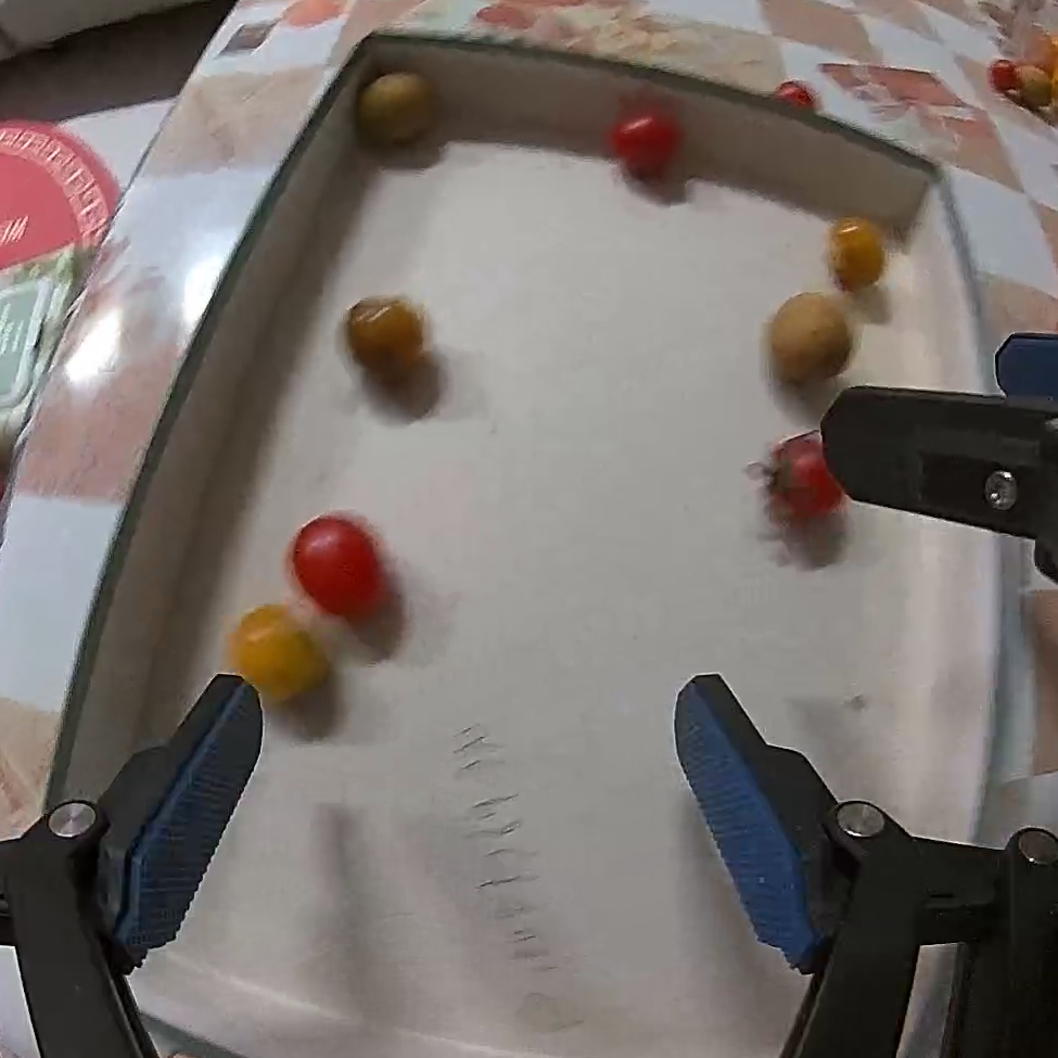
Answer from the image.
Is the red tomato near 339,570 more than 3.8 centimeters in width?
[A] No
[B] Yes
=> A
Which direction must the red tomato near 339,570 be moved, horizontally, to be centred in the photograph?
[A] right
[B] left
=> A
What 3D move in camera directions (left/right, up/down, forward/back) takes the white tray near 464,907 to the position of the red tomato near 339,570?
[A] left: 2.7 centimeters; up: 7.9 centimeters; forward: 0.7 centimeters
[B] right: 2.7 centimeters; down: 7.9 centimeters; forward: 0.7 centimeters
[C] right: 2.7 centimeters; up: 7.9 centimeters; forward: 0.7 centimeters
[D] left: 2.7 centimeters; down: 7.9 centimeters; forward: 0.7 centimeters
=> A
